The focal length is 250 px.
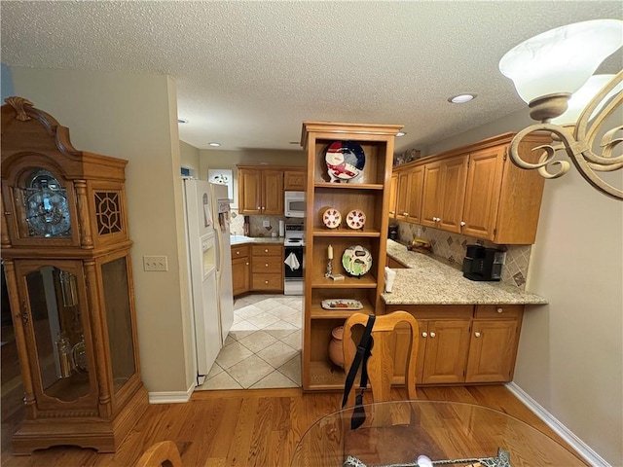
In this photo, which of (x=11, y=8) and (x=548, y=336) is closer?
(x=11, y=8)

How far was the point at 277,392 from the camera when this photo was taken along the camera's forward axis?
7.14 ft

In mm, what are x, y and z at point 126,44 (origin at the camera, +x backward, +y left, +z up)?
(-1339, 974, 994)

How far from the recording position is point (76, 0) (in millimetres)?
1046

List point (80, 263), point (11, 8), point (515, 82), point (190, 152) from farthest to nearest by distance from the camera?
1. point (190, 152)
2. point (80, 263)
3. point (11, 8)
4. point (515, 82)

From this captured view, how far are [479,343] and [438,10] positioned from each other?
7.59 feet

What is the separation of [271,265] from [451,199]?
274 cm

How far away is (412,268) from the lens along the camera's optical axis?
2836 millimetres

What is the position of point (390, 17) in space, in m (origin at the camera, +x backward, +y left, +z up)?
(-1.12, -0.35, 0.94)

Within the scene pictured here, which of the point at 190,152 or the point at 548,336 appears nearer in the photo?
the point at 548,336

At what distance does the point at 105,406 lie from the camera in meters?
1.62

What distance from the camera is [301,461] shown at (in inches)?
44.9

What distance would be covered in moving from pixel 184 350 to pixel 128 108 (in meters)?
1.78

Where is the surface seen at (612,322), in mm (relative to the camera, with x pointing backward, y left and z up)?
(-1520, -1796, -531)

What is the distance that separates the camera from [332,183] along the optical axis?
1919 mm

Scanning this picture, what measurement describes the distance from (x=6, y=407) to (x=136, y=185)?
193cm

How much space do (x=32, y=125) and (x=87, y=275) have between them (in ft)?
2.77

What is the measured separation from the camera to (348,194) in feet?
7.07

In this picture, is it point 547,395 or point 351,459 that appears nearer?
point 351,459

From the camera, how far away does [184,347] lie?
1.99 meters

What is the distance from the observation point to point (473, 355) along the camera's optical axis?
215cm

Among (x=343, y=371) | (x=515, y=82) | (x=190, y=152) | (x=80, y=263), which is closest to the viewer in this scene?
(x=515, y=82)

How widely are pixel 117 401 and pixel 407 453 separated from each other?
1.82 metres
